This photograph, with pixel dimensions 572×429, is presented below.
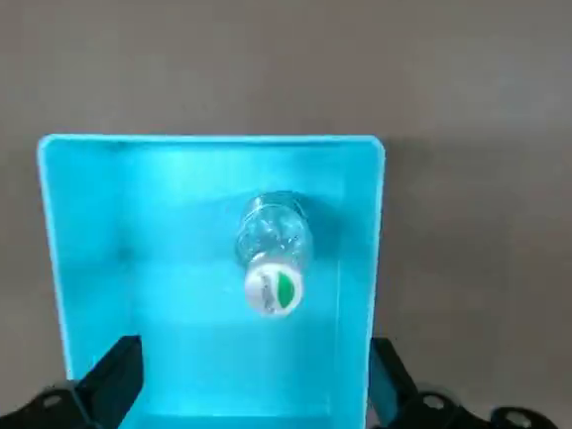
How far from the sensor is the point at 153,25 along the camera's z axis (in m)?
0.336

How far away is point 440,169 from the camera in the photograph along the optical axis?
36.8 centimetres

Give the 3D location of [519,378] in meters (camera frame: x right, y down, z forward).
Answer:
(0.256, 0.180, 0.420)

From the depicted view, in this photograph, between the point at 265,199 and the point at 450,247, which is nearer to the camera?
the point at 265,199

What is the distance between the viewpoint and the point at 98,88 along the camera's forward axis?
34.6cm

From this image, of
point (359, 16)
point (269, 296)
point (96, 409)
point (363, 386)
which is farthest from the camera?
point (359, 16)

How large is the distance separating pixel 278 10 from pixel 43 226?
0.304 metres

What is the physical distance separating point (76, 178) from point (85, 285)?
8.9 cm

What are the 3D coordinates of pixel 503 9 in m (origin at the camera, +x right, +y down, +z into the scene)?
(0.189, -0.179, 0.338)

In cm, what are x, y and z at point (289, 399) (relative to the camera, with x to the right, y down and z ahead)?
(0.4, 20.3, 41.8)

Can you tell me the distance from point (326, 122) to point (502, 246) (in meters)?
0.215

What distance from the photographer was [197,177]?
365 mm

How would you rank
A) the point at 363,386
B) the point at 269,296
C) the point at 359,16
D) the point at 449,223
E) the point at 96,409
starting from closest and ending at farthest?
the point at 96,409 < the point at 269,296 < the point at 363,386 < the point at 359,16 < the point at 449,223

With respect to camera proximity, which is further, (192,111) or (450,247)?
(450,247)

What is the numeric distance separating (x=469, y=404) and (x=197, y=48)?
1.527ft

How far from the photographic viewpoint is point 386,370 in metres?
0.115

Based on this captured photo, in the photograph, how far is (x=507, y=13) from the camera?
339 millimetres

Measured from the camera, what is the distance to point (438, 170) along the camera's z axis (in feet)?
1.208

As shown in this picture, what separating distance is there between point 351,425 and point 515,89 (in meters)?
0.339

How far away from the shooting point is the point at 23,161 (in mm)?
360

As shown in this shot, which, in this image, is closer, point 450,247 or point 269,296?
point 269,296

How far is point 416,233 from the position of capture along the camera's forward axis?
38.1cm

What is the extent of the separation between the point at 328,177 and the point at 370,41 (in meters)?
0.126
